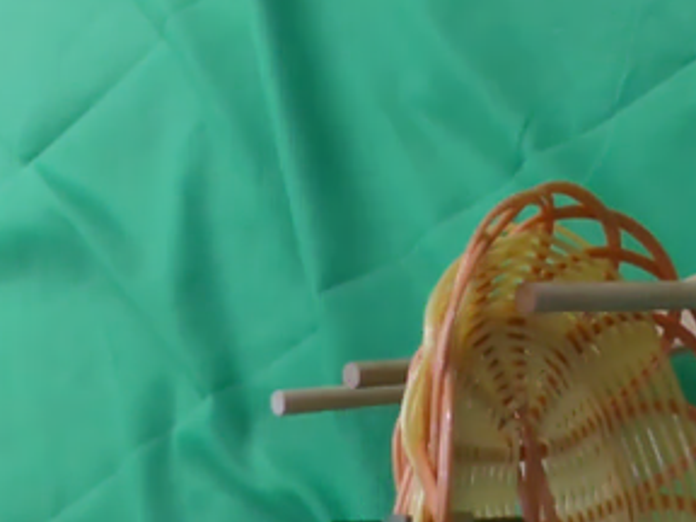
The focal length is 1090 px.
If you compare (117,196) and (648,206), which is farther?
(117,196)

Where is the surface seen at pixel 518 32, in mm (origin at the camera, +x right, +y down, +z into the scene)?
(72, -97, 457)

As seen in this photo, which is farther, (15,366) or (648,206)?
(15,366)

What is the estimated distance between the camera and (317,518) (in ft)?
1.613

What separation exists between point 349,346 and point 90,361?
6.31 inches

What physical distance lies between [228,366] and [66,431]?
11.1 centimetres

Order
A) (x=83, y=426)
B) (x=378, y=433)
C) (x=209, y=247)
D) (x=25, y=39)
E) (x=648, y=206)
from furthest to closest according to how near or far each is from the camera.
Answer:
(x=25, y=39), (x=83, y=426), (x=209, y=247), (x=378, y=433), (x=648, y=206)

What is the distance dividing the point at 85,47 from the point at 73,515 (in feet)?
0.810

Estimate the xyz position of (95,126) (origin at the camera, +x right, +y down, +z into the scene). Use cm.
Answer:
(-13.4, -7.2, 59.4)

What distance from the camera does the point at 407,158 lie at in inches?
19.00

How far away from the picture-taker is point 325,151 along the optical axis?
0.508 m

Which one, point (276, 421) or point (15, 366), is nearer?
point (276, 421)

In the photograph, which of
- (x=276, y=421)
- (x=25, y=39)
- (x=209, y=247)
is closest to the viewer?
(x=276, y=421)

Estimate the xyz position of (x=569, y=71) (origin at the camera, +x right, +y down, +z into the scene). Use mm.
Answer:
(91, -78, 442)

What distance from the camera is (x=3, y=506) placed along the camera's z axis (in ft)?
1.983

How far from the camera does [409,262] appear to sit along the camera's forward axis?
47.7cm

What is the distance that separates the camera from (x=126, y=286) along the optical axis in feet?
1.873

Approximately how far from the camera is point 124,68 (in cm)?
58.7

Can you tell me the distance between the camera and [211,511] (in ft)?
1.724

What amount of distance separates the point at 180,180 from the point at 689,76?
0.262 meters

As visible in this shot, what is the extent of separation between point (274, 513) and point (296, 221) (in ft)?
0.440

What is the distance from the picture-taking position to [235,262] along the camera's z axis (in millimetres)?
533

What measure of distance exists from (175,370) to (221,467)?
0.055 metres
